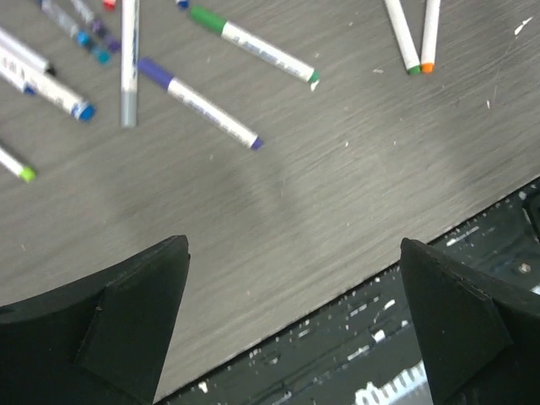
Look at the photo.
fingertip-to-green pen cap at (203, 16) lateral offset - left by 0.080 m
the purple-capped pen at (92, 21) horizontal side vs hand - left
the purple-capped pen at (92, 21) depth from viewpoint - 0.295 m
axial distance tip to the green pen cap at (203, 16) - 0.243 m
